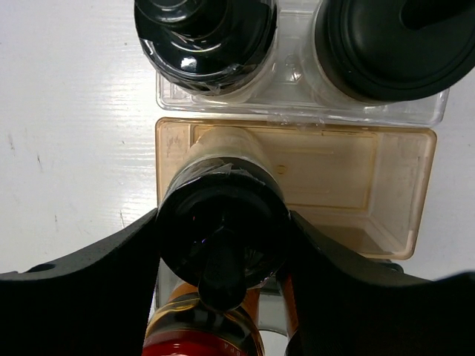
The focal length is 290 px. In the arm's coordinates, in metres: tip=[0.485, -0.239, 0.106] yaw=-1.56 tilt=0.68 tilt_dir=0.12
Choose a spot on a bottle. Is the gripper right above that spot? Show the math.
Bottle: at (183, 328)
Spot straight below the gripper: (224, 214)
Offset right in the image ≈ -0.013 m
Offset up in the image ≈ -0.042 m
Image right, in the arm's axes = (cos(yaw), sin(yaw)) = (cos(-1.56), sin(-1.56)) = (0.011, -1.000)
Image up, in the arm's axes = (-sin(yaw), cos(yaw)) = (1.000, 0.011)
Move = offset right × image right + offset up × image up = -0.013 × (0.011, -1.000) + (-0.042) × (1.000, 0.011) = (-0.042, 0.013) m
Goal = tip + move = (0.485, -0.239) + (-0.042, 0.013) = (0.443, -0.226) m
Length of the move = √((-0.042)² + 0.013²) = 0.044 m
Lined up (within 0.02 m)? 0.044 ≥ 0.02, so no
